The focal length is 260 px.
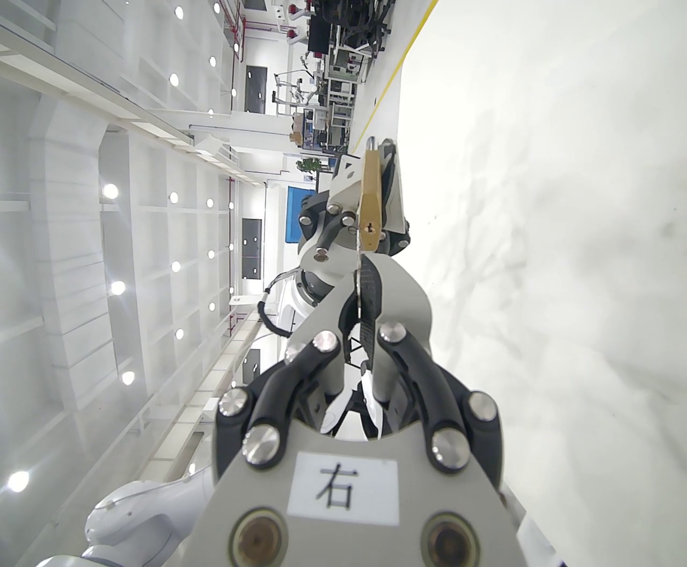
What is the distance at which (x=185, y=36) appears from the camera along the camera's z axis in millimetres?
3984

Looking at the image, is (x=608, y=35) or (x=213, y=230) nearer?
(x=608, y=35)

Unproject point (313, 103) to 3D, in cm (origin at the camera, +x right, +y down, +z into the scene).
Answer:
(-76.1, -337.3, 525.3)

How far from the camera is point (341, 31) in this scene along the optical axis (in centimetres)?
364.7

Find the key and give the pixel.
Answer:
[357,280]

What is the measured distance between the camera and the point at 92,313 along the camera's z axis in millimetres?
2926

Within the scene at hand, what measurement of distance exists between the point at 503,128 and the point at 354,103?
19.703ft

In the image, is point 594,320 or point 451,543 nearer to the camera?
point 451,543

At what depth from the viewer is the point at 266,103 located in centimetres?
569.4

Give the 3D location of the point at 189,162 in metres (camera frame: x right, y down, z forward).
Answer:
(-3.091, -1.987, 4.775)

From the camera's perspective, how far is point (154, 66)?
11.403ft

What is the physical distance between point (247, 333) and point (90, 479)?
3542 millimetres

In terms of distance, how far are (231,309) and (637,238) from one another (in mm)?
6783

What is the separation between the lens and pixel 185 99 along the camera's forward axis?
14.154 feet

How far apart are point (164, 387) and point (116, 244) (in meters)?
2.526

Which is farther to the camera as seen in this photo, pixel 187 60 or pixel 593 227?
pixel 187 60

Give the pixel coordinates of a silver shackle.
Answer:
(371, 144)

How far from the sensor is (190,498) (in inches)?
15.16

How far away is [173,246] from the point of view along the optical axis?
4437 mm
